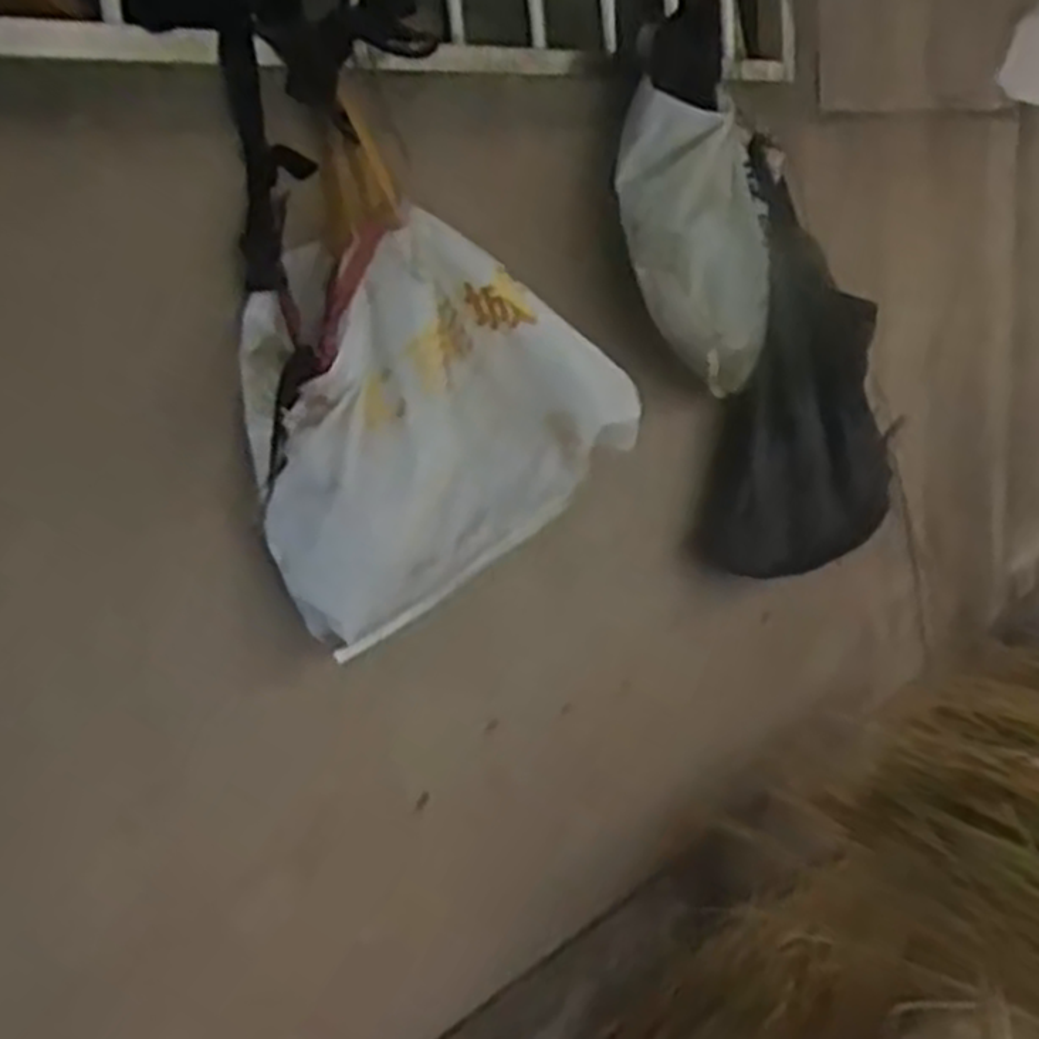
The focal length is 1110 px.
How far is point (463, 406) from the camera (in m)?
0.903
